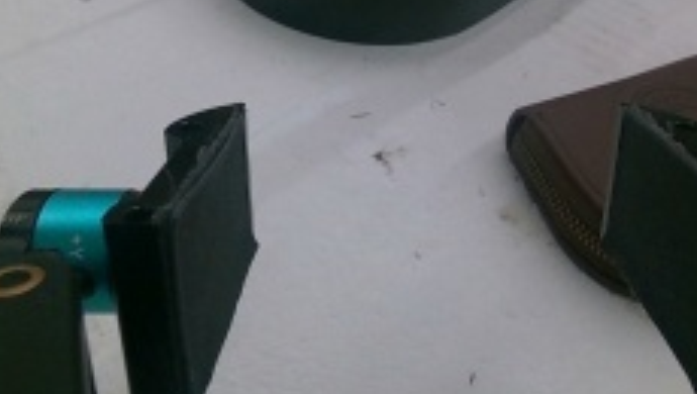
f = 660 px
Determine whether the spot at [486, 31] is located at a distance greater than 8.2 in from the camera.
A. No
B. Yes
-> B.
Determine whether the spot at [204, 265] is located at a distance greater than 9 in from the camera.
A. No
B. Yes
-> A.
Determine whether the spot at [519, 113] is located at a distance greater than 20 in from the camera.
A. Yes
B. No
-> B.
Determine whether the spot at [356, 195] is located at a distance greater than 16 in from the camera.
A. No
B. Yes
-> A.
